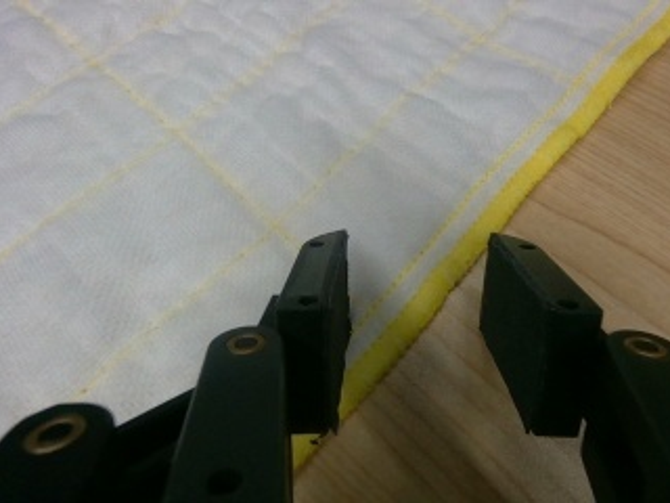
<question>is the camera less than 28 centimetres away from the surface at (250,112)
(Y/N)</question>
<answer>Y.</answer>
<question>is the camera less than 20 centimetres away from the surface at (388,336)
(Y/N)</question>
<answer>Y.</answer>
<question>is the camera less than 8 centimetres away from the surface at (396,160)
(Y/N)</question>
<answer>N.</answer>
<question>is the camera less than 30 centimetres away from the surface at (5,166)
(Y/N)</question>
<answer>Y.</answer>
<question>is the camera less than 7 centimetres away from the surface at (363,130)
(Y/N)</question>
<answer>N.</answer>
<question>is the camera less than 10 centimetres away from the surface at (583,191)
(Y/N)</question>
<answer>N.</answer>
